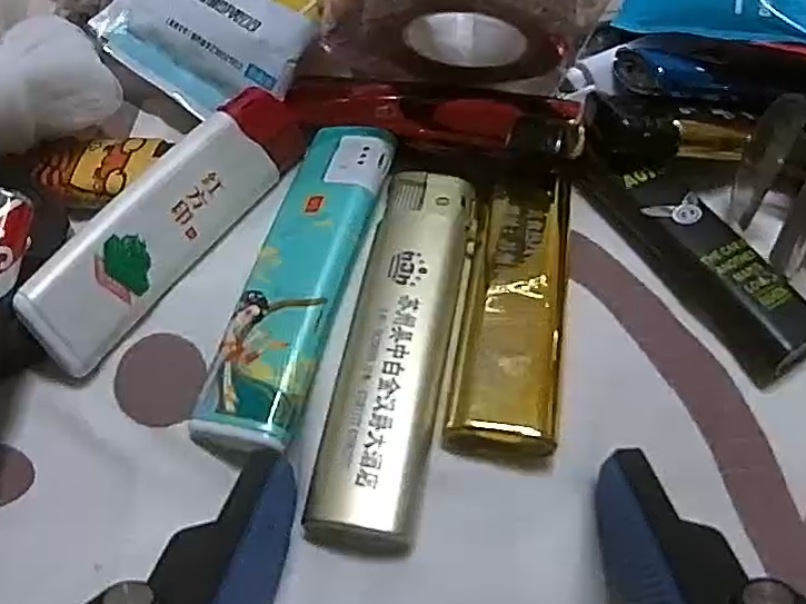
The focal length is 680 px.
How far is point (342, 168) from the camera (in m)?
0.152
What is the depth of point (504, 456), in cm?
11.7
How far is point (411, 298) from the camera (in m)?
0.133
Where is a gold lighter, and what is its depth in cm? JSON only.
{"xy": [506, 367], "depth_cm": 12.6}
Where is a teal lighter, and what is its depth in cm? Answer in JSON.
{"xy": [266, 363], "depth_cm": 12.3}
